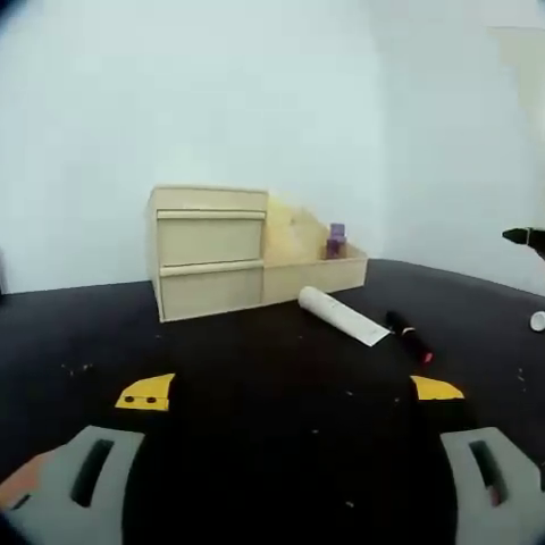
The camera sees the cream drawer box at 194,237 at a depth of twenty-four centimetres.
From the image, the width of the cream drawer box at 194,237 is estimated at six centimetres.
